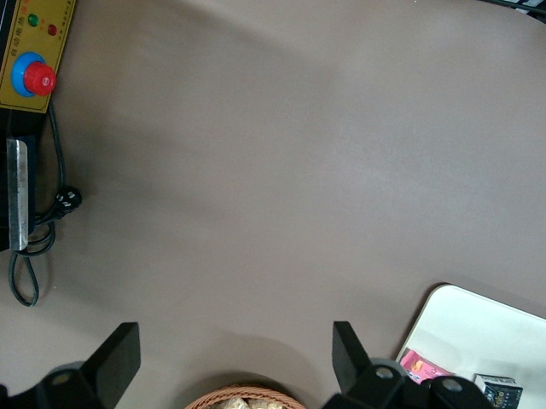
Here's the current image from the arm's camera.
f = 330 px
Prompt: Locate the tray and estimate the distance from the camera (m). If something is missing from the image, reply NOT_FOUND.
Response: 479,324, 0.543 metres

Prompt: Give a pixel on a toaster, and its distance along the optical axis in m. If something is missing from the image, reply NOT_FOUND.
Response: NOT_FOUND

